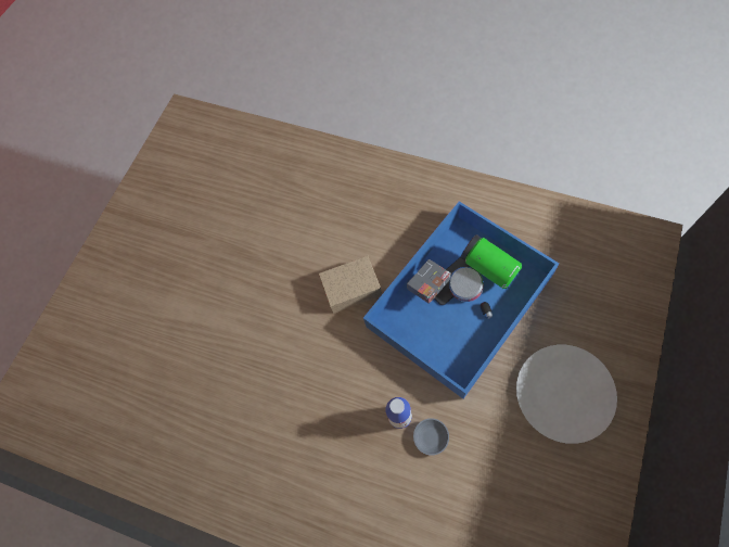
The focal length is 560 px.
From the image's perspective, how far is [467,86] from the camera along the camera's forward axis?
2530mm

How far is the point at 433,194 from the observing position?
1.552m

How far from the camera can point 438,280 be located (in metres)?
1.369

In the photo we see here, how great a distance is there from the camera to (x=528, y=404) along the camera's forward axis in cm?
129.6

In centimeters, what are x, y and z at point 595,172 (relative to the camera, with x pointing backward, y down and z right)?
(-229.5, -42.4, 96.5)

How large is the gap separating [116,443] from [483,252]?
99.6 cm

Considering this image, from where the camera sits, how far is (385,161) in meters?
1.610

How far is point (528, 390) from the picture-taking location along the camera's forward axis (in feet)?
4.299

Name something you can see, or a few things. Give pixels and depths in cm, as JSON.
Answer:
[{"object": "box", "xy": [429, 281], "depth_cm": 137.0}, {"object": "can", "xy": [465, 283], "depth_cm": 138.6}, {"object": "bowl", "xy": [431, 436], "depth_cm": 130.0}]

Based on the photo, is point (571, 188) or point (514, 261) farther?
point (571, 188)

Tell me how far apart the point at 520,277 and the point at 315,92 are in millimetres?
1574

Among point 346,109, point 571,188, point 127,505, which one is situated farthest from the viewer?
point 346,109

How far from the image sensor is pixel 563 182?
7.514 feet

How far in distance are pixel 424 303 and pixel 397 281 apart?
98mm

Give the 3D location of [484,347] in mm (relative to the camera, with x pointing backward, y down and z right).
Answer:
(-1368, 183, 297)

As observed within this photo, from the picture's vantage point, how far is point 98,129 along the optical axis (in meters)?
2.636

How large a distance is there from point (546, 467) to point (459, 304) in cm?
43.2

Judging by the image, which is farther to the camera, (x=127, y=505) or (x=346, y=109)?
(x=346, y=109)
